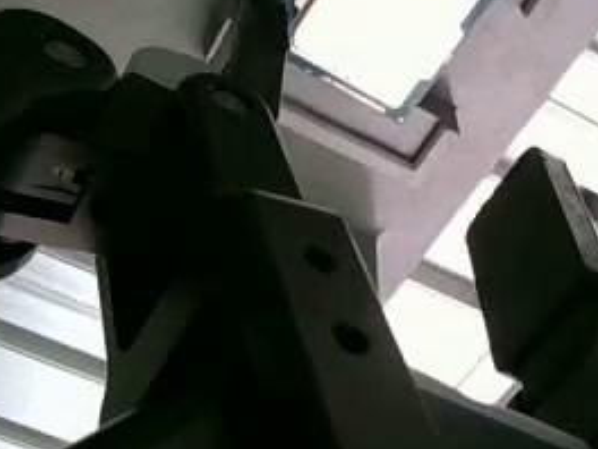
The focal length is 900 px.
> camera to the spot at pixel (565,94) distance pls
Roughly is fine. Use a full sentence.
The camera is separated from the spot at pixel (565,94) by 22cm.
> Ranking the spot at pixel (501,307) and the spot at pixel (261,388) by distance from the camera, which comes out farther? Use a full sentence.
Of the spot at pixel (501,307) and the spot at pixel (261,388), the one sitting further away is the spot at pixel (501,307).
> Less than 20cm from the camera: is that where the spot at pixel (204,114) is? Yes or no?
Yes
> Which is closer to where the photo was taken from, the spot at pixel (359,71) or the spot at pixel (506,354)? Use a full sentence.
Of the spot at pixel (506,354) and the spot at pixel (359,71), the one nearer the lens is the spot at pixel (506,354).
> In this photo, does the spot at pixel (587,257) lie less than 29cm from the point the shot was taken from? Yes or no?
Yes
